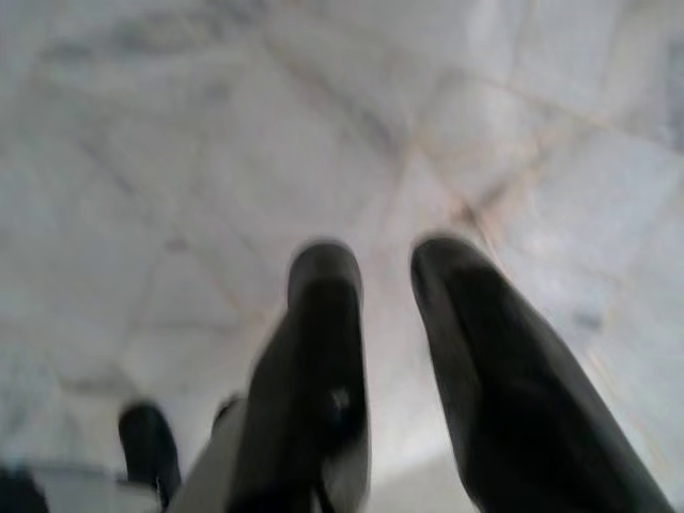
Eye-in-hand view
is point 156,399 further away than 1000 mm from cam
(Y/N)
N.
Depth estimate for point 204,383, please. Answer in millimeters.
656
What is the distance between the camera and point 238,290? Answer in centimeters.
66.5
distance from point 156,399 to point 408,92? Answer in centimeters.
62.4
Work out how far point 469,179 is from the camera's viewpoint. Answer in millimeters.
684
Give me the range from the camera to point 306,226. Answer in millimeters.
675
